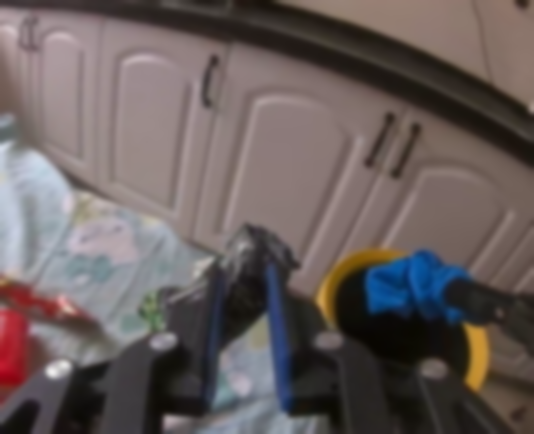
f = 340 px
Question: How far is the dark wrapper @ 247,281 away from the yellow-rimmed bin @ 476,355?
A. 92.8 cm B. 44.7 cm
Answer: B. 44.7 cm

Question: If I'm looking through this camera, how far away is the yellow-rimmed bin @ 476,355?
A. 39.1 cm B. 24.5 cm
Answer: A. 39.1 cm

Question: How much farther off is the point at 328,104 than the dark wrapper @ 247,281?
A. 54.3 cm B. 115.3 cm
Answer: A. 54.3 cm

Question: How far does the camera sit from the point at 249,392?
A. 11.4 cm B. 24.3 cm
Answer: B. 24.3 cm

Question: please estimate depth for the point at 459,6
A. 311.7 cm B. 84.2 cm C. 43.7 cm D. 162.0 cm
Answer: B. 84.2 cm

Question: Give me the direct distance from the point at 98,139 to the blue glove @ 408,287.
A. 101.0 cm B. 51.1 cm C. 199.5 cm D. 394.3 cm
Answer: A. 101.0 cm

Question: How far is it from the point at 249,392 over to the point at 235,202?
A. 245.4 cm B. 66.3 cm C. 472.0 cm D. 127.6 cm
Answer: B. 66.3 cm

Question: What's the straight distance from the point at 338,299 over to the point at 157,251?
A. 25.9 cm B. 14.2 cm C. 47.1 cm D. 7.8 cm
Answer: A. 25.9 cm

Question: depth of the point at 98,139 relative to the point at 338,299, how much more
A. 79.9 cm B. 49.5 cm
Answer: B. 49.5 cm

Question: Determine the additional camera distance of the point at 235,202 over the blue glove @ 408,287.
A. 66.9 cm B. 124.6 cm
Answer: A. 66.9 cm

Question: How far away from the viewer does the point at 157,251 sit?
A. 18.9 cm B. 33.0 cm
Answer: B. 33.0 cm

